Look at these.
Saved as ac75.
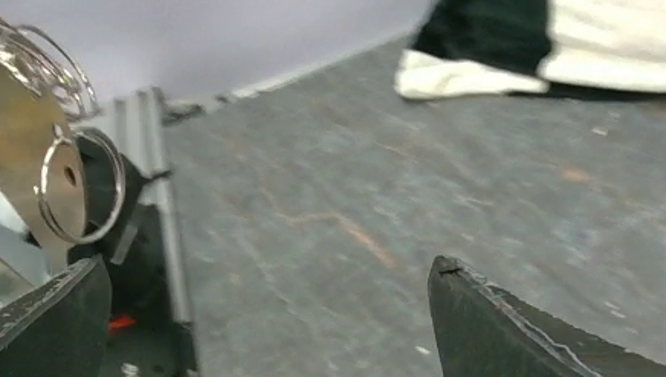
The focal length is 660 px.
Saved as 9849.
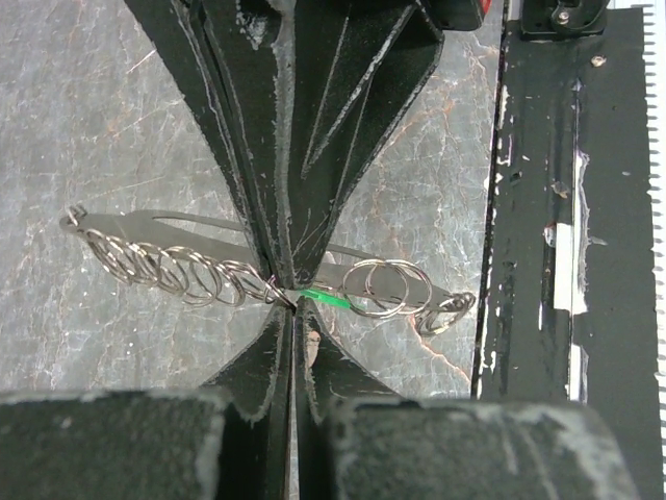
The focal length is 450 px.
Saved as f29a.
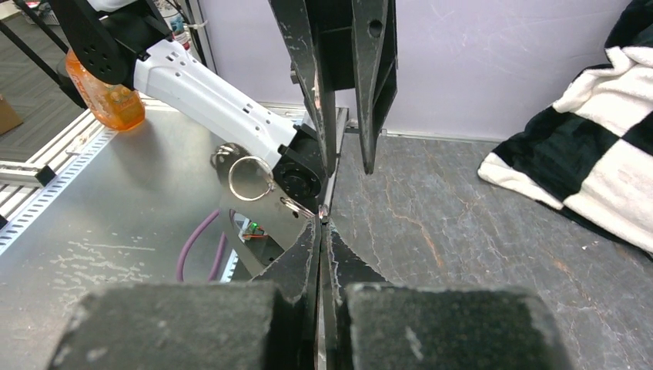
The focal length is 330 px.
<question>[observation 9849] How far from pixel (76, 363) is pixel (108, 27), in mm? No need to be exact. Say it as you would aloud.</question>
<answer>Four hundred twenty-two millimetres.</answer>
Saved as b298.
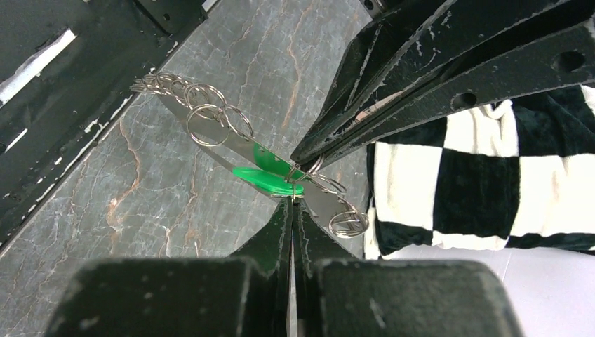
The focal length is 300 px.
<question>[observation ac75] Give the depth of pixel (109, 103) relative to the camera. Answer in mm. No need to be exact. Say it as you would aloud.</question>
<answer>Seven hundred eighty-two millimetres.</answer>
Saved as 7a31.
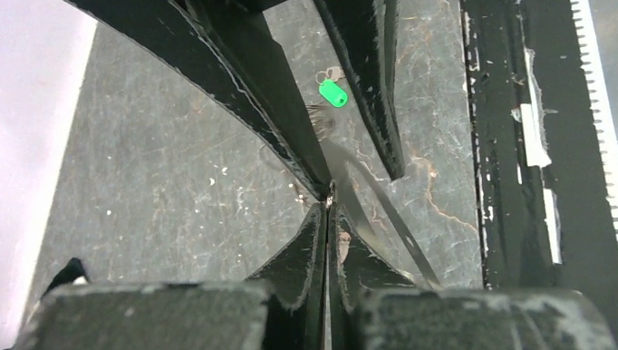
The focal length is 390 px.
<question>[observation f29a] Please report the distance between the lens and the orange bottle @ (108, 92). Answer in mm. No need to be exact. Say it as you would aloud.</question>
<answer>Six hundred twenty millimetres.</answer>
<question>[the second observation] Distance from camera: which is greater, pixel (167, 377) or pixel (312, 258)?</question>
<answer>Pixel (167, 377).</answer>
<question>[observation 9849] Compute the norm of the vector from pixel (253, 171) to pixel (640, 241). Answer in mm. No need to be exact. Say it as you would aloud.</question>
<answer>Three hundred fifty-two millimetres.</answer>
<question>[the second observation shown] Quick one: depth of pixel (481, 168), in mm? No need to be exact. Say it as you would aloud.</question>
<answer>Three hundred ninety-seven millimetres.</answer>
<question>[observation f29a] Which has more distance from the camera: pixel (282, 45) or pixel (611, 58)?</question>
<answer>Pixel (282, 45).</answer>
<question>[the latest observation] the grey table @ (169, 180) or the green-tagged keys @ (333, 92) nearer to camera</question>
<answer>The green-tagged keys.</answer>
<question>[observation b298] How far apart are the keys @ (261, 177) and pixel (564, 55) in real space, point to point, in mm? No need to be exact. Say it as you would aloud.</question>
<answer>One hundred thirty millimetres.</answer>
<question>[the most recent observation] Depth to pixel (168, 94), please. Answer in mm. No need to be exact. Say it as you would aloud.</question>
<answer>Six hundred fifty-nine millimetres.</answer>
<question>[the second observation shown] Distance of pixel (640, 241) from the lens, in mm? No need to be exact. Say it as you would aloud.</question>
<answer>Three hundred fifty-two millimetres.</answer>
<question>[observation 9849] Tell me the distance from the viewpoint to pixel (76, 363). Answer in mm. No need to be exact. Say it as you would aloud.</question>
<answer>Three hundred ninety-five millimetres.</answer>
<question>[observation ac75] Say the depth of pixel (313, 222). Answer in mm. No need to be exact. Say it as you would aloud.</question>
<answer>Five hundred seventy-seven millimetres.</answer>
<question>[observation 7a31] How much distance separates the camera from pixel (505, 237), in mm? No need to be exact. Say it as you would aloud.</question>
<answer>Three hundred seventy-seven millimetres.</answer>
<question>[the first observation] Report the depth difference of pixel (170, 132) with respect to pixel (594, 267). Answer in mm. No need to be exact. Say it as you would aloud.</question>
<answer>Two hundred thirty millimetres.</answer>
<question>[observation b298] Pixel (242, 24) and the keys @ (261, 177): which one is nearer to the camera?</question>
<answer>The keys @ (261, 177).</answer>
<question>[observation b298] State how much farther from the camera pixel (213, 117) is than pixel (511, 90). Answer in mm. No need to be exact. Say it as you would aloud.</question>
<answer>Fifty-two millimetres.</answer>
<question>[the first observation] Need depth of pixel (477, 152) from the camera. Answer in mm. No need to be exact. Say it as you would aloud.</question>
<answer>Five hundred ninety-six millimetres.</answer>
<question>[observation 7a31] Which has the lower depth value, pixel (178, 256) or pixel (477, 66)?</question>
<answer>Pixel (477, 66).</answer>
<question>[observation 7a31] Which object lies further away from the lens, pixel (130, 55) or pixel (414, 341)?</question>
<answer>Pixel (130, 55).</answer>
